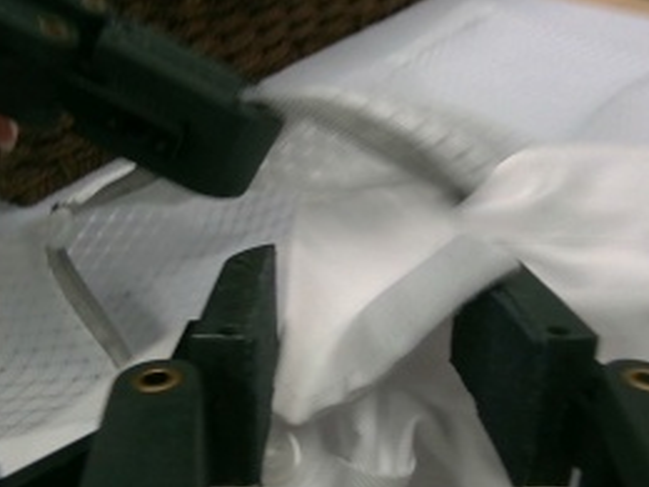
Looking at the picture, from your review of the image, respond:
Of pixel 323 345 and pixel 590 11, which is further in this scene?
pixel 590 11

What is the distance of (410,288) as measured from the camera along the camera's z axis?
0.316ft

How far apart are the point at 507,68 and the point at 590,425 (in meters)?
0.28

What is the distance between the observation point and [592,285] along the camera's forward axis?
0.19m

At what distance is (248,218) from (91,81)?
13.0 centimetres

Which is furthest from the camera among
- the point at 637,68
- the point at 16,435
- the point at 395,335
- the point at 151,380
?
the point at 637,68

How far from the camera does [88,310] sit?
19.3cm

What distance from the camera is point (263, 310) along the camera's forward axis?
88 millimetres

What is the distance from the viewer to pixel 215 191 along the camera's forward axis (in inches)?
4.62

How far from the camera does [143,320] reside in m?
0.20

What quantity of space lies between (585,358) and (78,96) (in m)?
0.10

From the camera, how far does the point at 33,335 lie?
190 mm

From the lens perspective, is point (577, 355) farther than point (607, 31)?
No

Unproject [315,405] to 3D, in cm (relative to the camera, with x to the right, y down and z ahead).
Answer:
(-0.2, 3.1, 10.2)

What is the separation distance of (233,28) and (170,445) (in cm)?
27.4

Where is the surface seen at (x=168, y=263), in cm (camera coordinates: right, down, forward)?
(-6.3, 0.8, 21.7)

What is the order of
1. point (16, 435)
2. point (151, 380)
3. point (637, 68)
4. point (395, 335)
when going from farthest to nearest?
point (637, 68) > point (16, 435) > point (395, 335) > point (151, 380)

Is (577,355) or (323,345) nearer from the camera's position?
(577,355)

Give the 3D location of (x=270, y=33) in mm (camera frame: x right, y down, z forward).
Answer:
(-31, -119, 311)

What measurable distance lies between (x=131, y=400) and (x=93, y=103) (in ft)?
0.22

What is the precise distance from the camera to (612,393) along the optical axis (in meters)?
0.07

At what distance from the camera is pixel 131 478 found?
2.08 inches

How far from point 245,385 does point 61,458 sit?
2.4 centimetres
